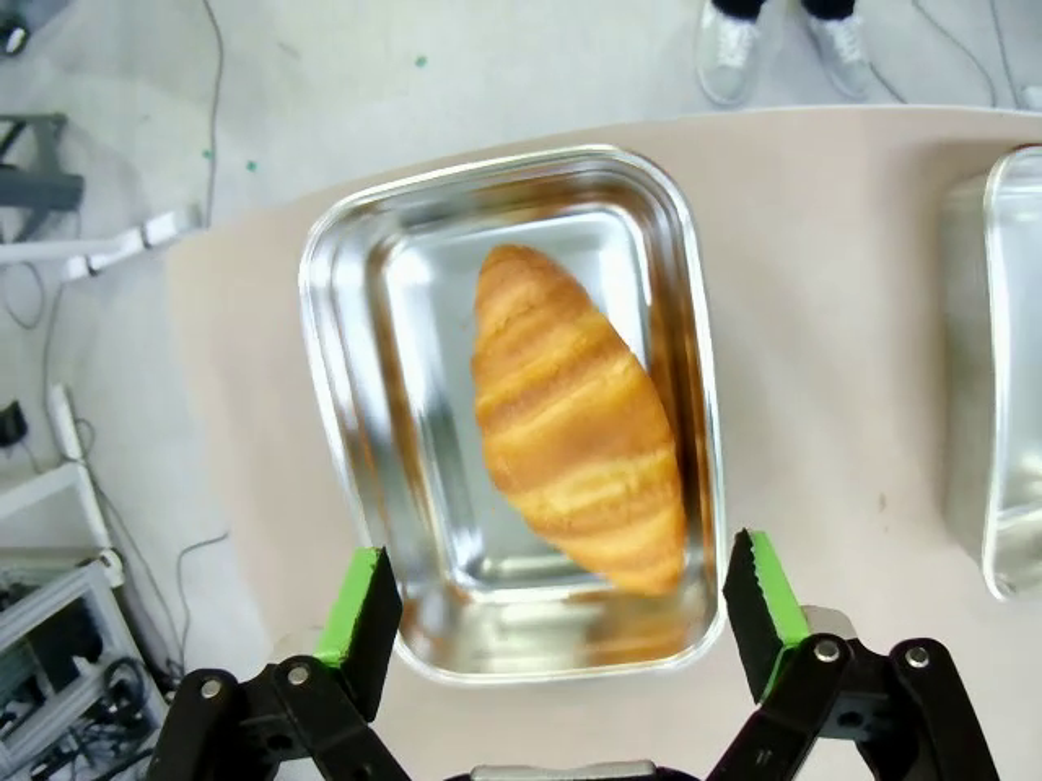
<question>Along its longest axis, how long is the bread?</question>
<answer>approx. 4.5 in</answer>
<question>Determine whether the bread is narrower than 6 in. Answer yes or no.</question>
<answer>yes</answer>
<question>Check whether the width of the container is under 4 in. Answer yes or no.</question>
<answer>no</answer>
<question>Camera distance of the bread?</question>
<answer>approx. 7.6 in</answer>
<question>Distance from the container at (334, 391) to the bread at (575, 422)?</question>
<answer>approx. 3.3 in</answer>
